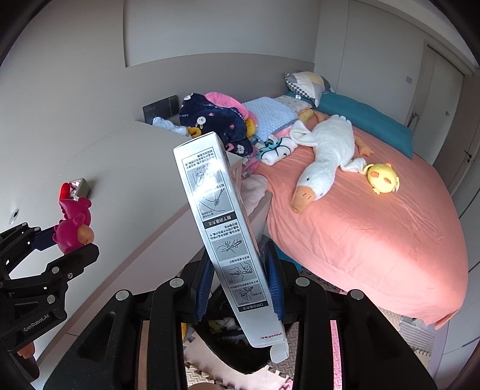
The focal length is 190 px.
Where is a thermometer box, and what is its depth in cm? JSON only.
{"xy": [215, 202], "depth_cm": 9.5}
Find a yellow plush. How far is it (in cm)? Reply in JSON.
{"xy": [382, 178], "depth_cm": 73.7}
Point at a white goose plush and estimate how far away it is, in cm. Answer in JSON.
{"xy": [332, 140], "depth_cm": 83.0}
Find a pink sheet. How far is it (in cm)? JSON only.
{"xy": [384, 235], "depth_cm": 60.5}
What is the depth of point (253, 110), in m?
0.89
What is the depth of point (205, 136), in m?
0.09
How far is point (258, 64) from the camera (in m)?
1.03
